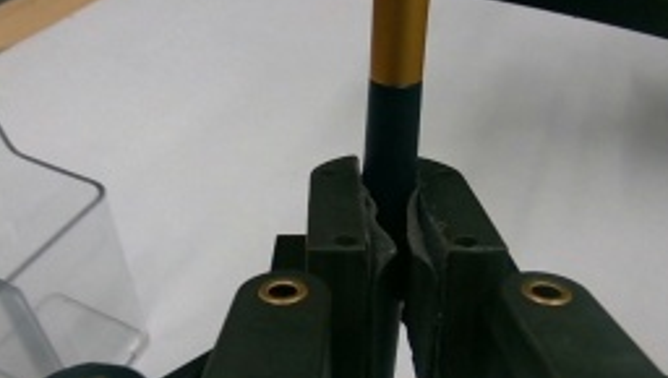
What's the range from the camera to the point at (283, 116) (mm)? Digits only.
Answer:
379
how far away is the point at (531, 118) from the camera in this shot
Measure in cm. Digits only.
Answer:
38.9
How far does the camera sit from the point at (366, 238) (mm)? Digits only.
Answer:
84
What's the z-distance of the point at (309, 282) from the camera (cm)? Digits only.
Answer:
7.6
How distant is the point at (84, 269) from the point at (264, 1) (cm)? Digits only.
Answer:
36.9
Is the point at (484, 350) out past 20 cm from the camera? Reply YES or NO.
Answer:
NO
